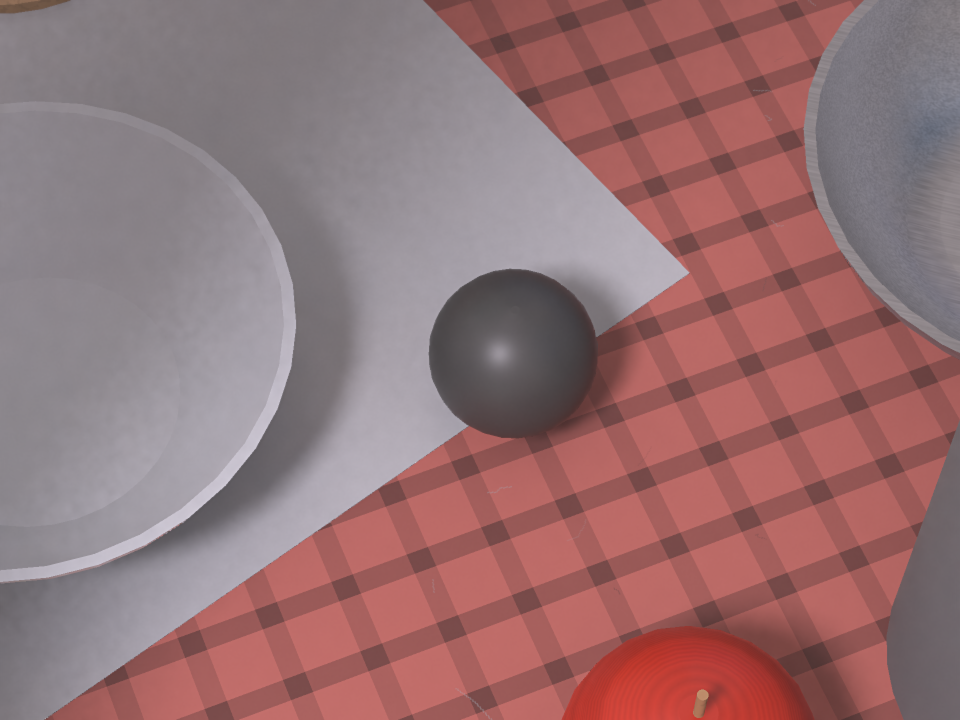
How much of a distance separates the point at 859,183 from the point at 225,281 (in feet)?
0.56

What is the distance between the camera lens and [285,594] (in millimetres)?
631

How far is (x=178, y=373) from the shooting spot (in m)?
0.66

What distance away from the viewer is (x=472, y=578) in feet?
2.08

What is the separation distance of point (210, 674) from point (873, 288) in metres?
0.19

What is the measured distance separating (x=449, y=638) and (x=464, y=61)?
6.92 inches

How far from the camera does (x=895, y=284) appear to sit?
65.8cm

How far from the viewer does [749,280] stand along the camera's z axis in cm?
67.8

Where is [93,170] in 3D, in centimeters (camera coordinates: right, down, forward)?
(-10.1, -4.9, 66.2)

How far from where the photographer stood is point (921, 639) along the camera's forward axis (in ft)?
1.92

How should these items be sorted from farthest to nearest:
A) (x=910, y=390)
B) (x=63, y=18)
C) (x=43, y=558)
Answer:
(x=63, y=18) → (x=910, y=390) → (x=43, y=558)

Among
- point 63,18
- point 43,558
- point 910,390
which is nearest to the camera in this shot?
point 43,558

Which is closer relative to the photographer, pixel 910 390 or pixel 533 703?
pixel 533 703

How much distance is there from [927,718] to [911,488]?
0.232 feet

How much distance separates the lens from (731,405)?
2.161 ft

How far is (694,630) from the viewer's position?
0.58m

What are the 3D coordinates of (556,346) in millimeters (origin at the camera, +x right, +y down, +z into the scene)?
(19, -3, 622)

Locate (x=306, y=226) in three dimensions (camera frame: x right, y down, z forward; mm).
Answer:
(-47, -36, 685)

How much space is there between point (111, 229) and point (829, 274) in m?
0.19

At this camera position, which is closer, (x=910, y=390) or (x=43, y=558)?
(x=43, y=558)

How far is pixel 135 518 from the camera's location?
2.049 feet

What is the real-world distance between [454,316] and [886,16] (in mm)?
149
